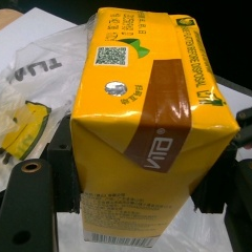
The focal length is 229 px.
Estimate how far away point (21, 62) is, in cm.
26.9
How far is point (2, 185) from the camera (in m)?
0.227
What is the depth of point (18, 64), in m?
0.269
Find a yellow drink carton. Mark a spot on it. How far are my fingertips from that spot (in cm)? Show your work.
Where the fingertips would meet: pixel (127, 130), depth ≈ 11.2 cm
Yellow drink carton: pixel (142, 130), depth ≈ 6.1 cm
Ahead = object depth - fingertip depth = 6.1 - 11.2 = -5.1 cm
Right of the fingertips ≈ -0.1 cm
Down from the fingertips ≈ -0.1 cm
Total distance = sqrt(ahead^2 + right^2 + down^2) = sqrt((-5.1)^2 + (-0.1)^2 + (-0.1)^2) = 5.1 cm
